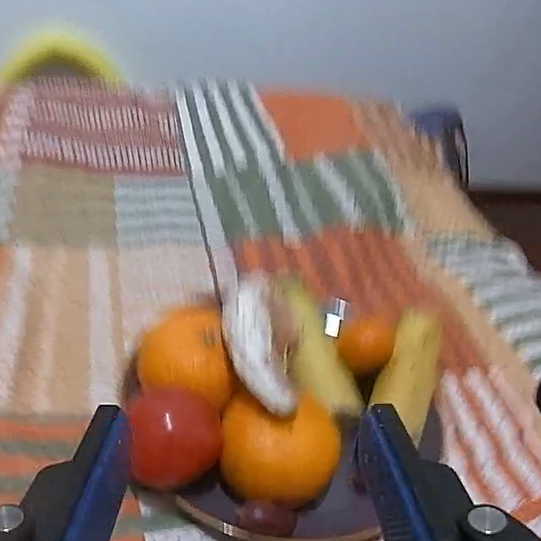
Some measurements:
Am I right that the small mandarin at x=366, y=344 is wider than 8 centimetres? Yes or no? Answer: no
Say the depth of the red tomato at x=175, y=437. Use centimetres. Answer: about 23.2 centimetres
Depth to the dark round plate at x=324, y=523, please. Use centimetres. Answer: about 25.2 centimetres
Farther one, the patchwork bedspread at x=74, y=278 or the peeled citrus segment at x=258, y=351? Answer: the patchwork bedspread
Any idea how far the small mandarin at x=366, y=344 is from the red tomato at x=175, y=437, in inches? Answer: about 5.1 inches
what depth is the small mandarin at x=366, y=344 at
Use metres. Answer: about 0.305 metres
